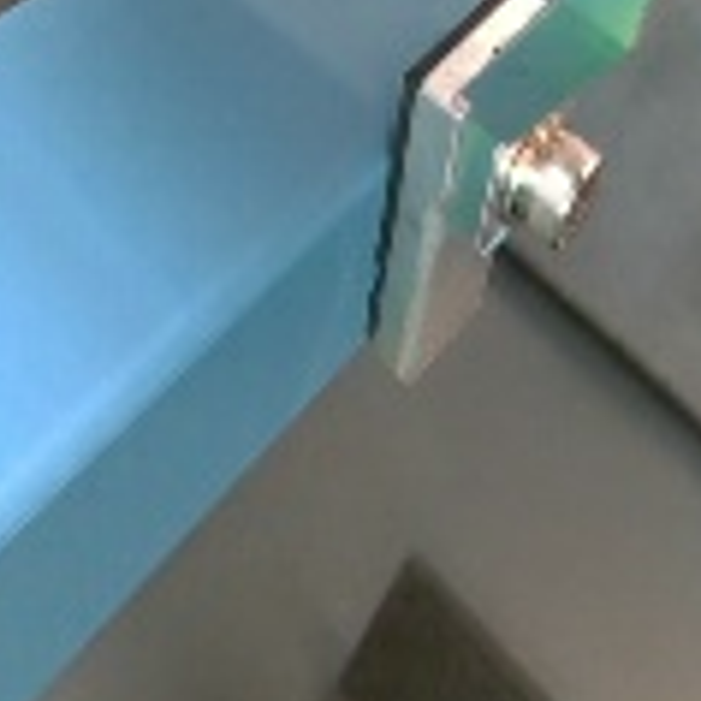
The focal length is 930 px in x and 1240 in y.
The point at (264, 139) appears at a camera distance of 0.12 m.
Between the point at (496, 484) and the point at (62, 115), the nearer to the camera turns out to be the point at (62, 115).
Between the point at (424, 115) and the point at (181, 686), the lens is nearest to the point at (424, 115).
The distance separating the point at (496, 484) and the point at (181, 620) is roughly 0.12 m.
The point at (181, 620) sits 0.30 m from the camera.
